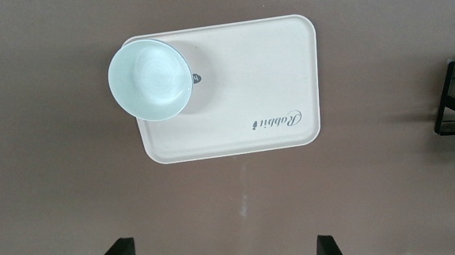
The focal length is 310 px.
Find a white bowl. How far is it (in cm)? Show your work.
Location: (149, 80)
Edges: (119, 49), (180, 110)
Apparent size = sqrt((180 - 119)**2 + (110 - 49)**2) = 86 px
Physical size ~ 12.1 cm
Depth = focal length * physical size / apparent size = 310 * 12.1 / 86 = 43.6 cm
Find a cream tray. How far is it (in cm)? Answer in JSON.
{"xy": [252, 84], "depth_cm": 50.6}
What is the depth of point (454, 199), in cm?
61.3
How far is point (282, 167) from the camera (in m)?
0.568
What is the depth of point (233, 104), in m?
0.518
